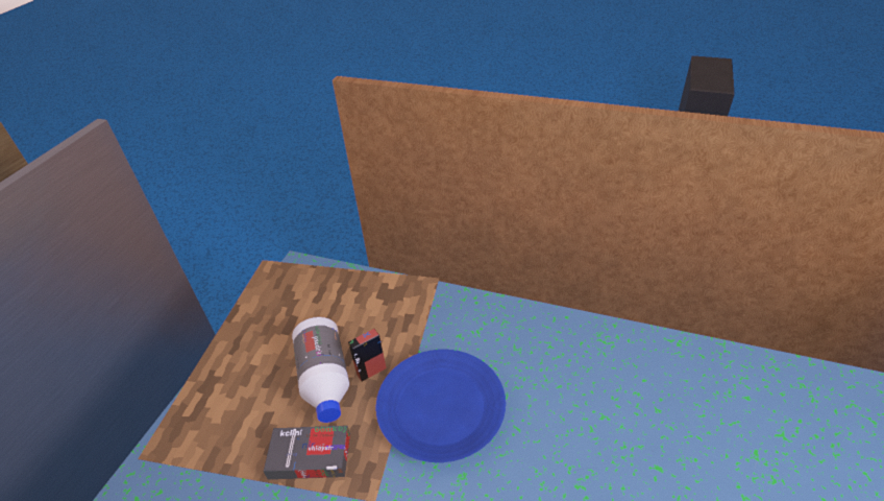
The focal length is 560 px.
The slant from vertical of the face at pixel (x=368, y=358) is 0 degrees.
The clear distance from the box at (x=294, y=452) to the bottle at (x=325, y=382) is 6 mm.
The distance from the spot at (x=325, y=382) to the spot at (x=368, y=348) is 72 mm.
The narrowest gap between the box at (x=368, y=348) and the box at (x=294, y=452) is 81 mm.
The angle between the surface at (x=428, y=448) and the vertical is 70 degrees.
